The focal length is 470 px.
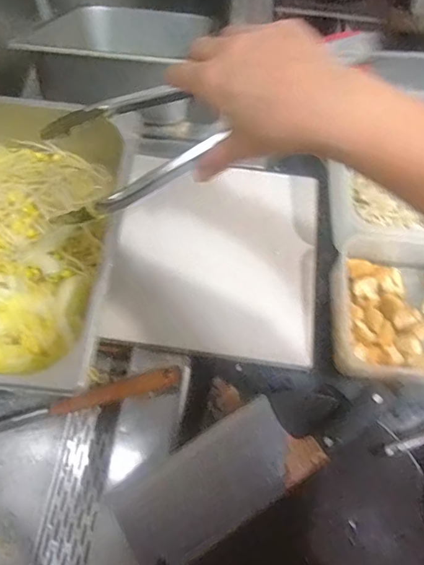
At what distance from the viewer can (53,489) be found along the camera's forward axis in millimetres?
522

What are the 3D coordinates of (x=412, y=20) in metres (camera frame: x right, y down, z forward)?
(0.640, -0.836, 1.463)

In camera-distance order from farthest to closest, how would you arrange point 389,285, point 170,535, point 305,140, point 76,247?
1. point 389,285
2. point 76,247
3. point 170,535
4. point 305,140

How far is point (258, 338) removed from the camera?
54.3 cm

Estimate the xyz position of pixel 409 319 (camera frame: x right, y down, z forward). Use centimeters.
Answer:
(23.3, 4.3, 56.2)

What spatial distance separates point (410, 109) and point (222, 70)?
0.366 feet

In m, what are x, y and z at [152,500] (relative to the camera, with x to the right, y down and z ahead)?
(-0.057, 0.207, 0.463)

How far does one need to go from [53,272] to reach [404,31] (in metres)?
1.496

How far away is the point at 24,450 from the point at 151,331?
0.202m

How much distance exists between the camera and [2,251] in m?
0.515

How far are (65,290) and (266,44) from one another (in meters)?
0.313

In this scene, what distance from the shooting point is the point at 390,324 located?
562 mm

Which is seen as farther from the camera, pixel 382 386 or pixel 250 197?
pixel 250 197

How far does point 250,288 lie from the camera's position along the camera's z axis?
0.568 meters

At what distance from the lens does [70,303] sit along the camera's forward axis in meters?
0.468

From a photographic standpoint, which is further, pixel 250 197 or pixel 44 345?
pixel 250 197

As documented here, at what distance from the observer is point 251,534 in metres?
0.466

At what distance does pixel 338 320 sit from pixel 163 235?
0.233 meters

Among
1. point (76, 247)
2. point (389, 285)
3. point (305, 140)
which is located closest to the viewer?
point (305, 140)

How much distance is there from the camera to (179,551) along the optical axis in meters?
0.452

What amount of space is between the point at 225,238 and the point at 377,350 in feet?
0.731

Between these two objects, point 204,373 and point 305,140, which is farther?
point 204,373

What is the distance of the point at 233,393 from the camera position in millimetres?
539
